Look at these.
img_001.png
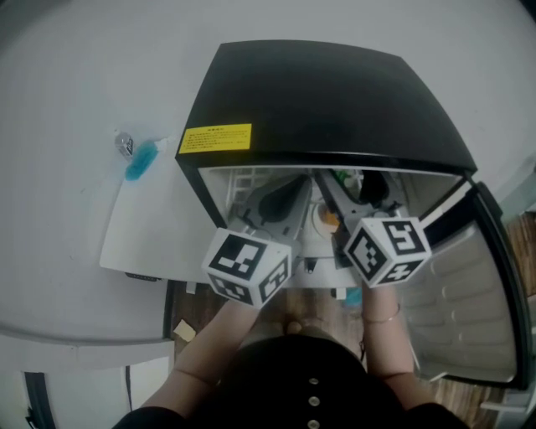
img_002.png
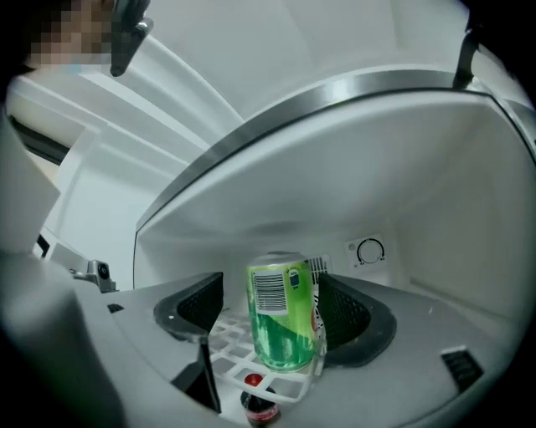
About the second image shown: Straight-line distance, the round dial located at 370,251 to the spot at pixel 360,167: 8 inches.
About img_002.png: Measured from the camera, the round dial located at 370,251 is 7 inches away.
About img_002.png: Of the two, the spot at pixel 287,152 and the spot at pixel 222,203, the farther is the spot at pixel 222,203.
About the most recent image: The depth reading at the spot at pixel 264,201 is 3 inches.
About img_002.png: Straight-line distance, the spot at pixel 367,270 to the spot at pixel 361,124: 9 inches.
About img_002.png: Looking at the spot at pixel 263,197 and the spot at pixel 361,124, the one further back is the spot at pixel 263,197.
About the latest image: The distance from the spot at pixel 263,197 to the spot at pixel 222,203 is 1 inch.
